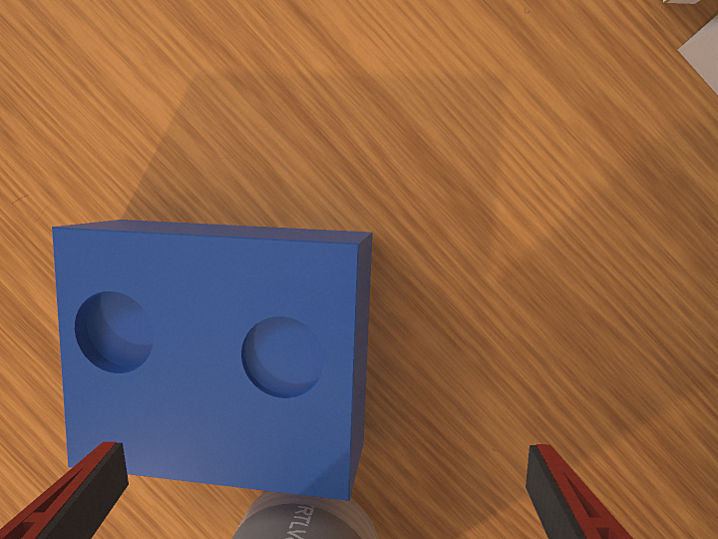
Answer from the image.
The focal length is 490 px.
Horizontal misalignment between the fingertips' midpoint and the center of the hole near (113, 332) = 8 centimetres
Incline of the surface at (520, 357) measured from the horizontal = 0°
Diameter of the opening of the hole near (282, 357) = 3 centimetres
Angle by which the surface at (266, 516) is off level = 90°
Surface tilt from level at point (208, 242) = 2°
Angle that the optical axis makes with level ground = 78°
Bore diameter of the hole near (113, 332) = 3 centimetres
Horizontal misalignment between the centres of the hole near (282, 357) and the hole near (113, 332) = 6 centimetres
